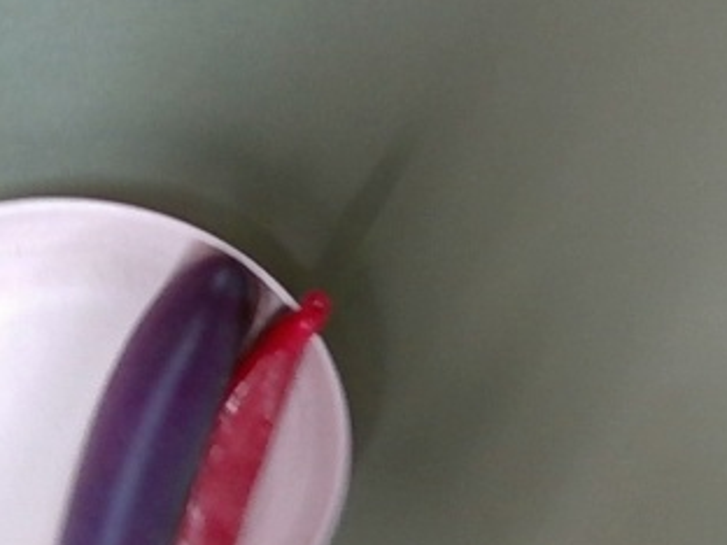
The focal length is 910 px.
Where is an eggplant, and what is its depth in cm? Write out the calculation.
Location: (143, 443)
Edges: (83, 461), (186, 497)
Size in the image = √((186 - 83)² + (497 - 461)²) = 109 px
Real size ≈ 3.8 cm
Distance = focal length · real size / size in the image = 910 · 3.8 / 109 = 31.7 cm
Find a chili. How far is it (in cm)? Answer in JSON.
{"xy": [238, 462], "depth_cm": 34.7}
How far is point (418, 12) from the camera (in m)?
0.348
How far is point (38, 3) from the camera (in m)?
0.306
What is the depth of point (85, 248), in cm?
32.0
